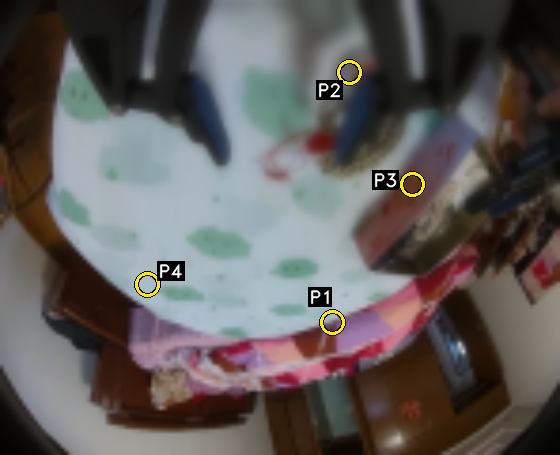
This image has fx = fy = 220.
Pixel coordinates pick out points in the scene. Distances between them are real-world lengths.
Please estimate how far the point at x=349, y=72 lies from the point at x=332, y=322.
~0.863 m

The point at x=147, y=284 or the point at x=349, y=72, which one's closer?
The point at x=349, y=72

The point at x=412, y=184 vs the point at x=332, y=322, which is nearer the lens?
The point at x=412, y=184

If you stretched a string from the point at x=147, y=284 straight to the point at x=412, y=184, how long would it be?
~0.349 m

